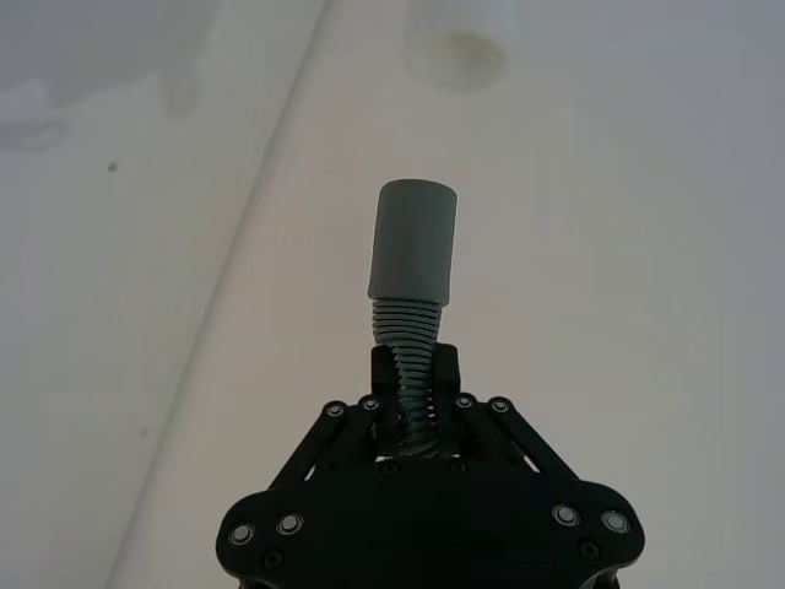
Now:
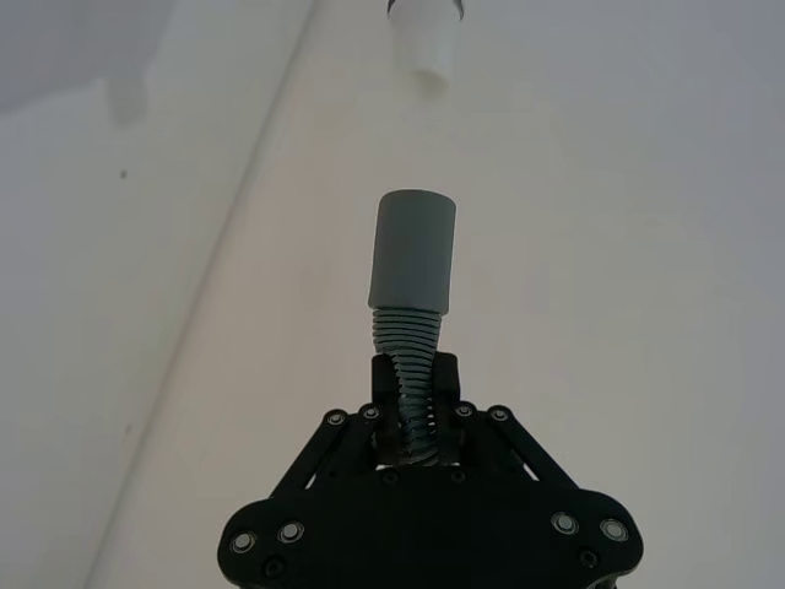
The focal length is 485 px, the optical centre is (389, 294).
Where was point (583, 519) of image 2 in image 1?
on the gripper
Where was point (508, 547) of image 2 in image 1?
on the gripper
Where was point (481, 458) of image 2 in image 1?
on the gripper
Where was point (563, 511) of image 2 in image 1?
on the gripper
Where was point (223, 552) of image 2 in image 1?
on the gripper
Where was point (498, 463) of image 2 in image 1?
on the gripper
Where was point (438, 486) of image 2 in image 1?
on the gripper
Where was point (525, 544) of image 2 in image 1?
on the gripper
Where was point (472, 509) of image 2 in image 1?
on the gripper
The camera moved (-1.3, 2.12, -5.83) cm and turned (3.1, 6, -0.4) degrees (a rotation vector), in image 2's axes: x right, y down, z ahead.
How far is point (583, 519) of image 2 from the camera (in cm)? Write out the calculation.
In image 1: it moves with the camera, so can't triangulate
Estimated depth ≈ 10.2 cm
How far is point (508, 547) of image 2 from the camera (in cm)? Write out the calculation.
In image 1: it moves with the camera, so can't triangulate
Estimated depth ≈ 9.6 cm
